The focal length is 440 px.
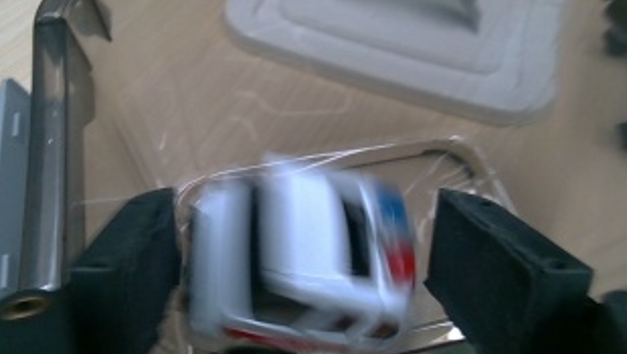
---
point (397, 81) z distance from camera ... 31 cm
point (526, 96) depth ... 31 cm
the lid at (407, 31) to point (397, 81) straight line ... 5 cm
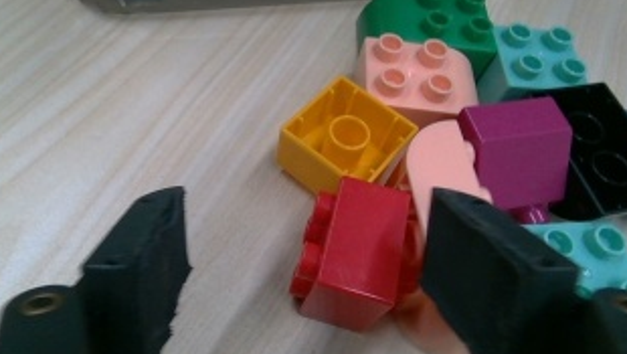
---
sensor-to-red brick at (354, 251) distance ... 11 cm
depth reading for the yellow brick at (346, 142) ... 15 cm
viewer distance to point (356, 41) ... 20 cm
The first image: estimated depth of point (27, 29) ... 31 cm
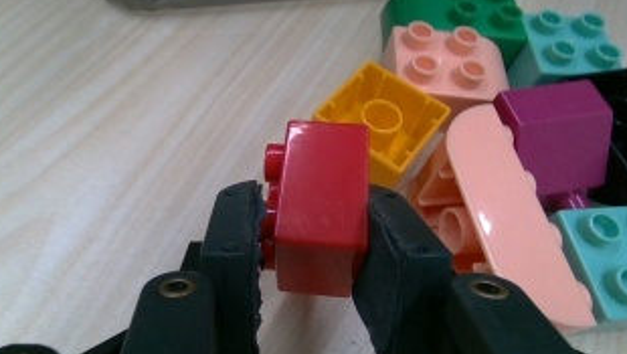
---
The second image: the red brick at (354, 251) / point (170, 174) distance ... 7 cm
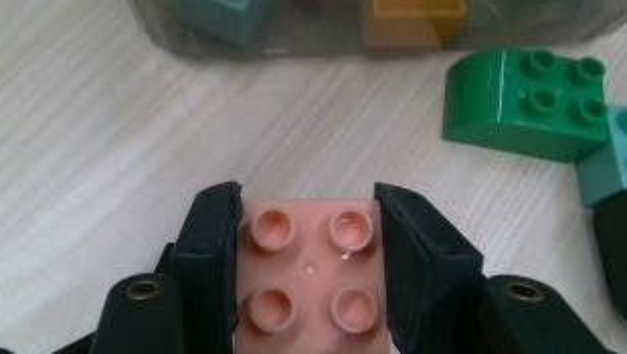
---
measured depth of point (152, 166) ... 15 cm
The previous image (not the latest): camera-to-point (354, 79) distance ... 15 cm
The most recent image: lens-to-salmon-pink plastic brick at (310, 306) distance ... 9 cm
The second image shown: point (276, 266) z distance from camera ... 14 cm
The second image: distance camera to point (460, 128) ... 14 cm
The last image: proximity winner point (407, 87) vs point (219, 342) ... point (219, 342)
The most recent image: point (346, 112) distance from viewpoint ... 17 cm
